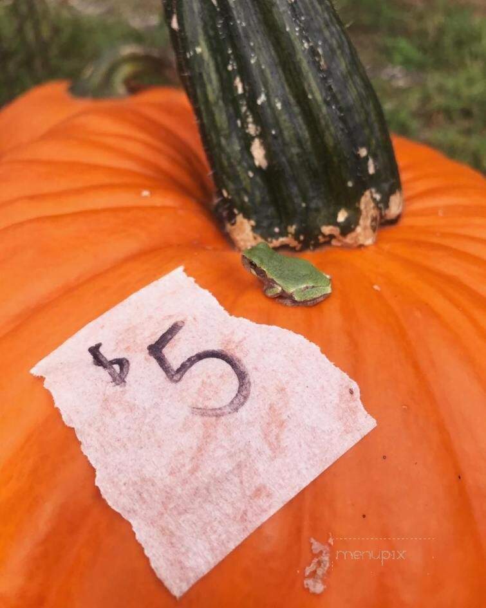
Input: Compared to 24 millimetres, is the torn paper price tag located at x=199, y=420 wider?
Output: yes
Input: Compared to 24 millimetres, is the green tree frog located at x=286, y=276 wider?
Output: no
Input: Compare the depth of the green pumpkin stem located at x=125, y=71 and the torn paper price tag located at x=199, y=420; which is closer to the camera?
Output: the torn paper price tag
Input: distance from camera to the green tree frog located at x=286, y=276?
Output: 20.3 centimetres
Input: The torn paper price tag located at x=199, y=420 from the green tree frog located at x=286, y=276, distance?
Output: 3.8 centimetres
